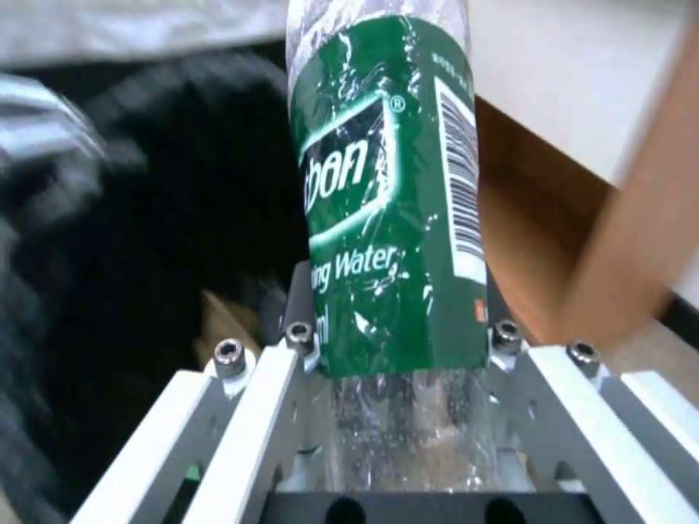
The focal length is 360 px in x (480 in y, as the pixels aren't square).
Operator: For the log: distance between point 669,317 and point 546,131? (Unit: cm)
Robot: About 43.0 cm.
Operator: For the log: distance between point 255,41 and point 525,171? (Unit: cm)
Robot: About 64.6 cm.
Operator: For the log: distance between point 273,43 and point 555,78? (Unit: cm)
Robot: About 41.5 cm.
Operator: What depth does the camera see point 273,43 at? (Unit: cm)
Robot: Maybe 57.6 cm.
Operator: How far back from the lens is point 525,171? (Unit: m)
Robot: 0.851 m or so.
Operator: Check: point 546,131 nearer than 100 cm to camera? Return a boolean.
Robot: True
